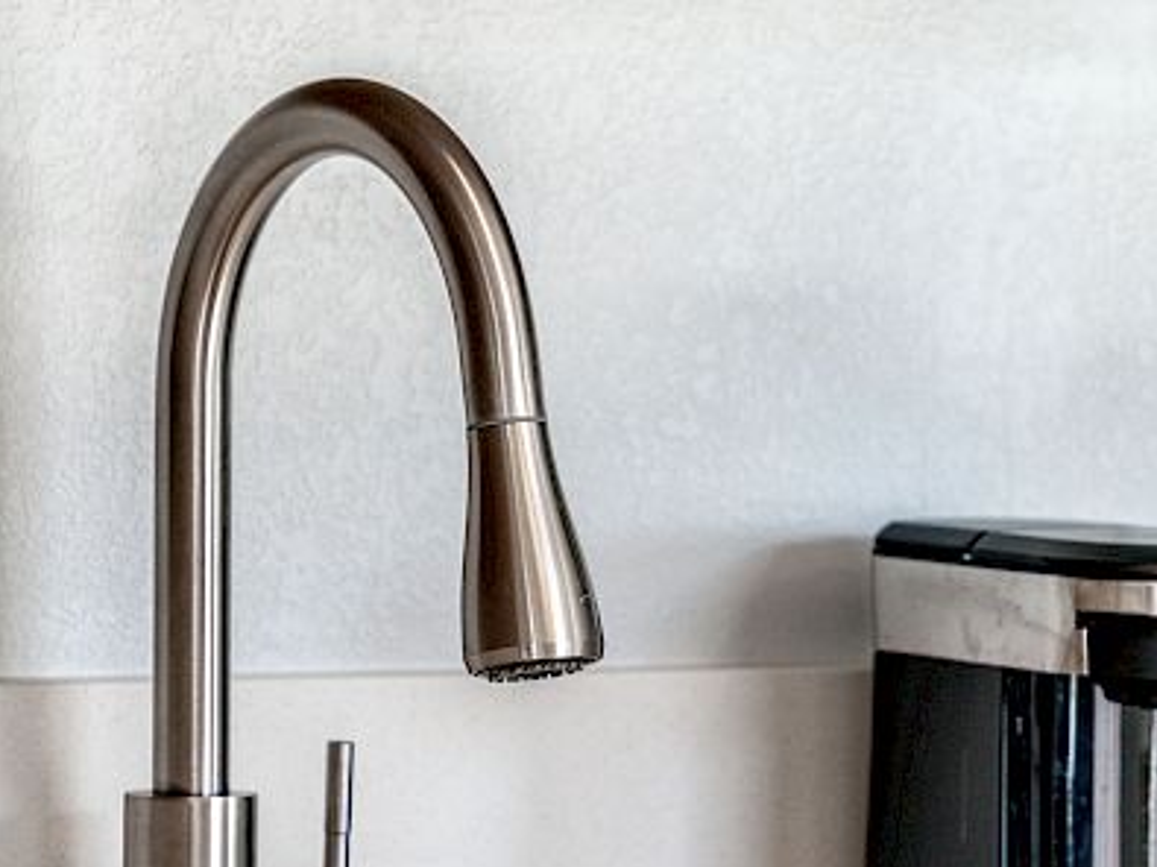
Which one is less deep in the scene, the stainless steel faucet at (x=502, y=607) or point (x=830, y=227)? the stainless steel faucet at (x=502, y=607)
How far away does the black coffee maker at (x=1061, y=812) sit from the point where this was shot? Roughly is fine. about 2.2 m
need distance the curved faucet neck at (x=209, y=367) to the stainless steel faucet at (x=502, y=607)
Roughly is fine. about 0.2 m
Range to the curved faucet neck? Roughly is fine. about 2.1 m
